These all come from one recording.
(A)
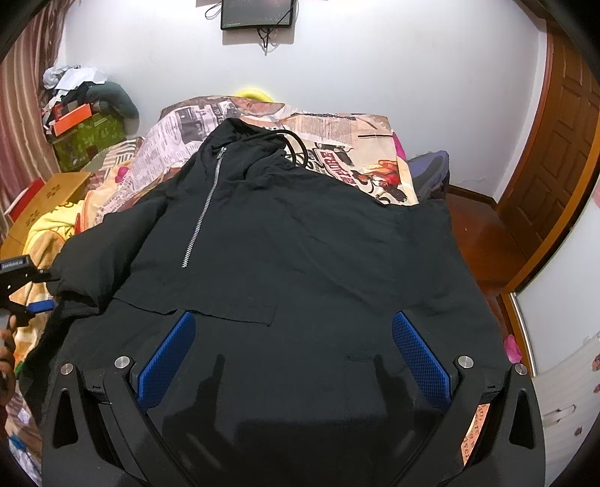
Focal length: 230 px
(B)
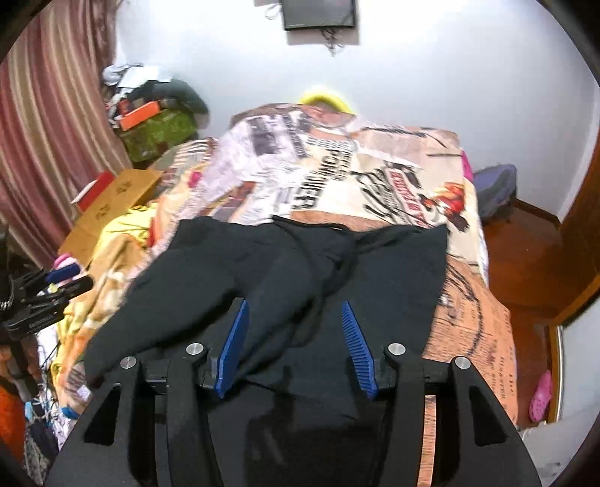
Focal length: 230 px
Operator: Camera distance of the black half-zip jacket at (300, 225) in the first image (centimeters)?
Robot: 26.0 cm.
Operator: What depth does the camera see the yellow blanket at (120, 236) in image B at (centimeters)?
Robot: 44.4 cm.
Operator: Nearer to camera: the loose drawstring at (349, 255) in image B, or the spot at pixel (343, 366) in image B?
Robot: The spot at pixel (343, 366) in image B.
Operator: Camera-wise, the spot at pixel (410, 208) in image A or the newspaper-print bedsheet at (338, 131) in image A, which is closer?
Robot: The spot at pixel (410, 208) in image A.
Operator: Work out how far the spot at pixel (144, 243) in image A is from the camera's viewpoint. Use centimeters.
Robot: 27.0 cm.
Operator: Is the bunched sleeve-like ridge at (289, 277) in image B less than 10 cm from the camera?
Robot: Nope.
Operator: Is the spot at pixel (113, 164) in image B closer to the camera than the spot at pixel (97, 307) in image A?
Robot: Nope.
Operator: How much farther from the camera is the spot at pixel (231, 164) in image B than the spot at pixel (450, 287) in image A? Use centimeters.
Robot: 36.3 cm.
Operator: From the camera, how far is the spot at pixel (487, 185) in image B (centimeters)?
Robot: 92.4 cm.
